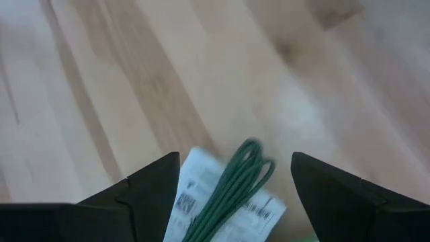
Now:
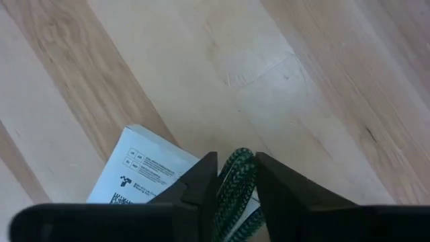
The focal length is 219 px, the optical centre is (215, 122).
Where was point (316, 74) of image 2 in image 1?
[333, 131]
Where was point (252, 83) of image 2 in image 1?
[286, 134]
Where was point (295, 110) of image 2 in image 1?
[317, 156]
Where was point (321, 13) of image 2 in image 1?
[337, 89]
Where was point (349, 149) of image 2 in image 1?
hidden
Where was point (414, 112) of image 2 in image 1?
[410, 166]
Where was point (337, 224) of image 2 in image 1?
on the gripper
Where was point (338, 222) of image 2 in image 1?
on the gripper
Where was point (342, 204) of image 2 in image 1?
on the gripper
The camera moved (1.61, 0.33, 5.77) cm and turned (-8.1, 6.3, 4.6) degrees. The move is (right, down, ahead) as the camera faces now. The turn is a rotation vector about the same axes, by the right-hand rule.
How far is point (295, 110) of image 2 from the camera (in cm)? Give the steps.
In image 1: (317, 156)
Lens distortion: small
Corrected for the turn = (317, 156) rotated by (8.1, -6.3, -4.6) degrees = (289, 117)
Shift in y = 117 - 110 = 7 px, too small to triangulate
Depth: about 12.7 cm
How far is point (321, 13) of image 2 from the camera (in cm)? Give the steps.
In image 1: (337, 89)
Lens distortion: small
Corrected for the turn = (337, 89) rotated by (8.1, -6.3, -4.6) degrees = (307, 50)
Shift in y = 50 - 13 = 37 px
Pixels from centre = 50 - 122 = -72 px
Depth = (focal length * move down - pixels from centre * move ahead) / shift = (219 * 0.33 - (-72) * 5.77) / 37 = (72.27 - (-415.44)) / 37 = 487.71 / 37 = 13.2 cm
